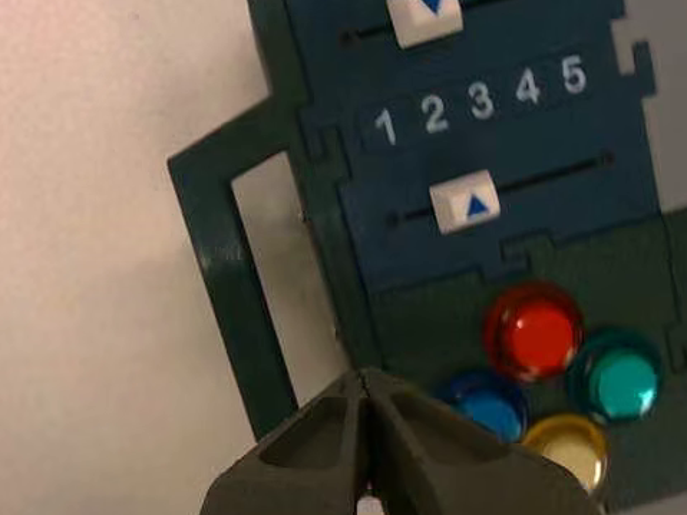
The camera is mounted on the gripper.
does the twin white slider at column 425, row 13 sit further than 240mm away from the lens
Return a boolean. False
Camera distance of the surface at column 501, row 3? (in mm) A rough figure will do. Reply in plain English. Roughly 188mm.
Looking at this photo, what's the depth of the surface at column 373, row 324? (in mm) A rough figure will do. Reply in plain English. 197mm, roughly.
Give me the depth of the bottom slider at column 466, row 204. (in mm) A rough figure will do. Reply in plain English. I'd estimate 181mm.
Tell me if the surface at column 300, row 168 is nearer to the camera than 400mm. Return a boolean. True
